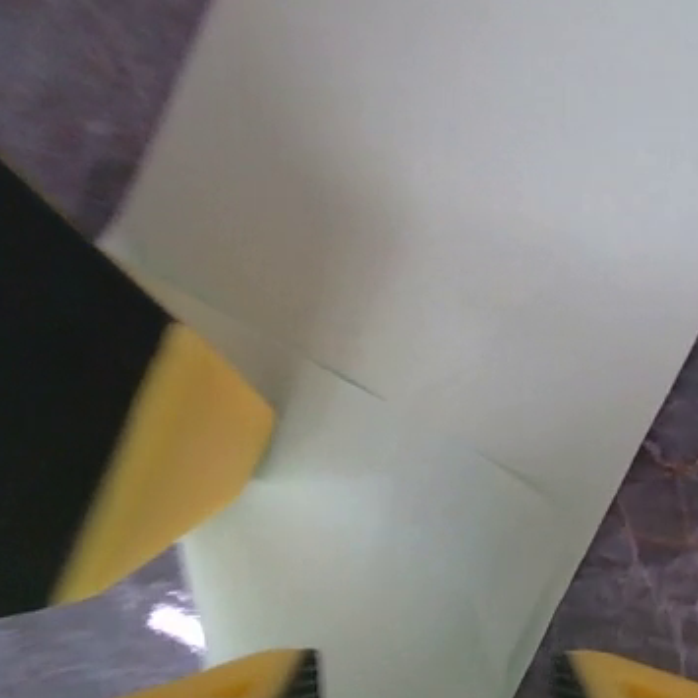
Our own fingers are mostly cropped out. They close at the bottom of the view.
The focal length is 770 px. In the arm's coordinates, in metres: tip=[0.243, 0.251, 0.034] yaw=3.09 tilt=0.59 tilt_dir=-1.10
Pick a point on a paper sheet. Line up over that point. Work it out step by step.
Paper sheet: at (470, 164)
Spot straight below the gripper: (483, 640)
Error right in the picture ≈ -0.002 m
Error up in the picture ≈ 0.071 m
Picture right, in the arm's axes = (cos(yaw), sin(yaw)) = (cos(3.09), sin(3.09)) = (-0.999, 0.052)
Picture up, in the arm's axes = (-sin(yaw), cos(yaw)) = (-0.052, -0.999)
Move = error right × picture right + error up × picture up = -0.002 × (-0.999, 0.052) + 0.071 × (-0.052, -0.999) = (-0.002, -0.071) m
Target = tip + move = (0.243, 0.251) + (-0.002, -0.071) = (0.241, 0.180) m
Distance to move = √((-0.002)² + (-0.071)²) = 0.071 m
Lined up to begin with (within 0.02 m)? 0.071 ≥ 0.02, so no
